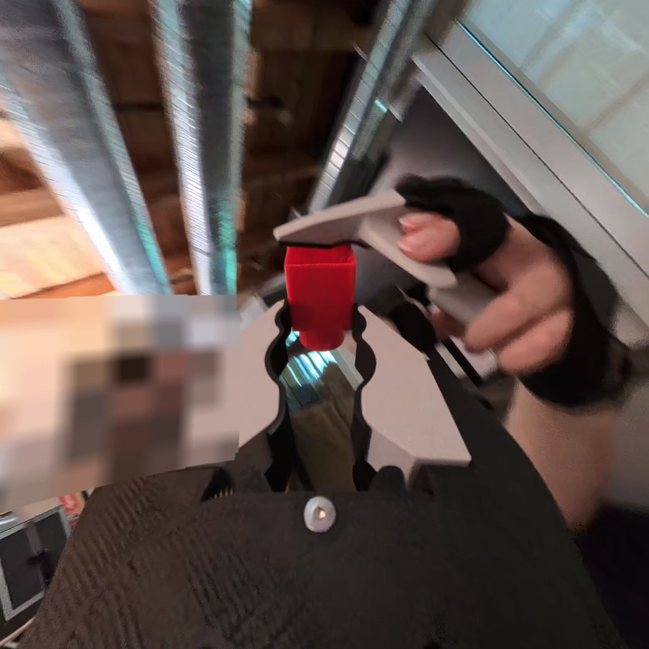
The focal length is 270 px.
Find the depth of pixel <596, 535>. Approx. 0.9 feet.
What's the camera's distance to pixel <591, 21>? Approx. 5.6 feet.
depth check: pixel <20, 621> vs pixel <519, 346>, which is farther Pixel <20, 621>.
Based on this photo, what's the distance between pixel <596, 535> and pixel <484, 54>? Approx. 10.1 feet.
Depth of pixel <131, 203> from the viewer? Approx. 6.6 feet.
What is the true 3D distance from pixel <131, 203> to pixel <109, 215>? Approx. 0.6 feet.
